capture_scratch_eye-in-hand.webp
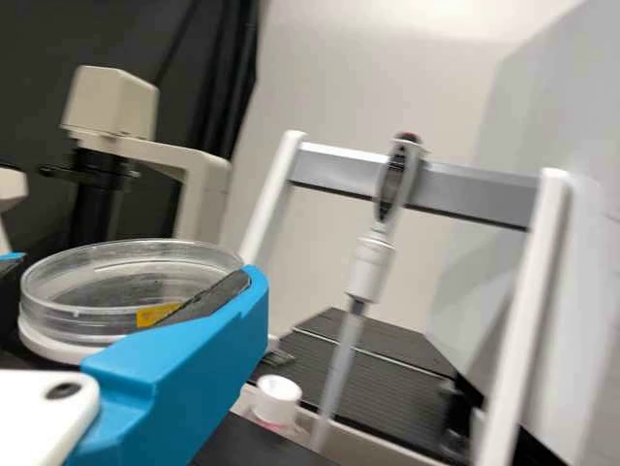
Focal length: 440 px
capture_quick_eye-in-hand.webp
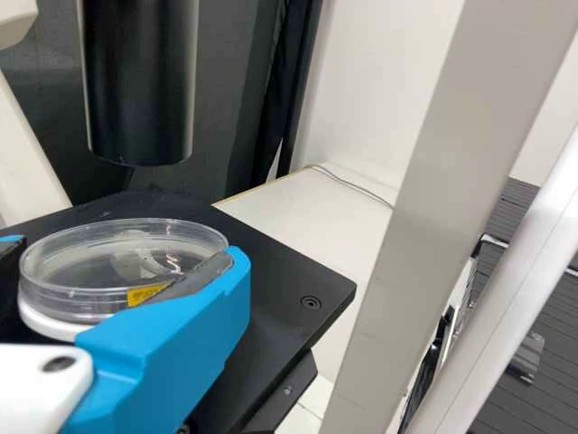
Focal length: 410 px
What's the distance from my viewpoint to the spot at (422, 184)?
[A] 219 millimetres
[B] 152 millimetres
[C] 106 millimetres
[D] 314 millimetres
C

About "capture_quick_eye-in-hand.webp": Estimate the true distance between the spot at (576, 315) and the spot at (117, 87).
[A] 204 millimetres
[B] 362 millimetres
B

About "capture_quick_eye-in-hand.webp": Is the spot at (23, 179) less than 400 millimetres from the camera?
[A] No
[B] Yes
B

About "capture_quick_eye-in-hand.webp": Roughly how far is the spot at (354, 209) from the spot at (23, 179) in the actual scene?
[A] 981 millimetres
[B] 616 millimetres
B

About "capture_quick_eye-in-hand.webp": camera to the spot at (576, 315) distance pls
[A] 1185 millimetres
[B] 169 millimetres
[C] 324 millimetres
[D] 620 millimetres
C

